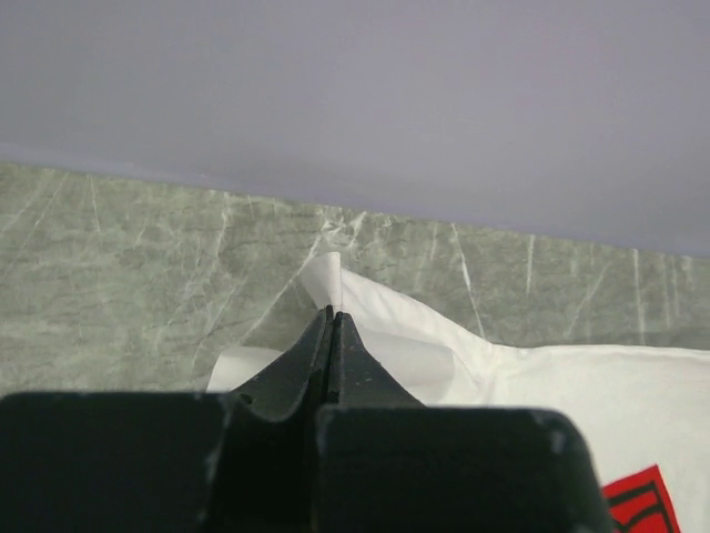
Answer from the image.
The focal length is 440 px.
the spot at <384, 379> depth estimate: 9 centimeters
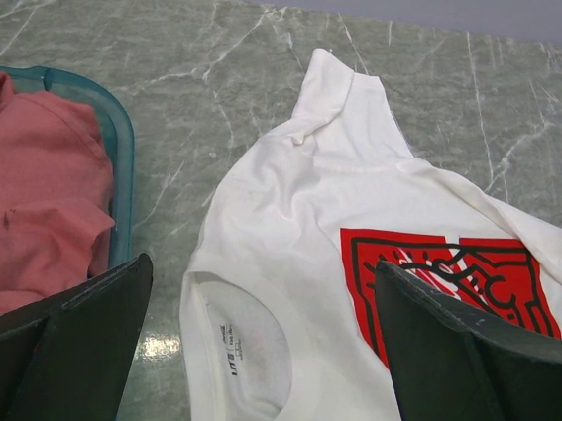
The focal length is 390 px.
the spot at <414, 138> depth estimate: 53 centimeters
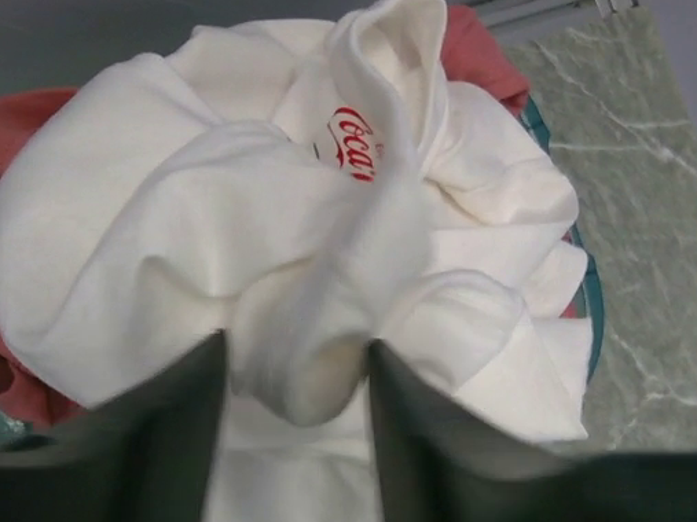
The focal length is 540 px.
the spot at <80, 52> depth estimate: 30 centimeters
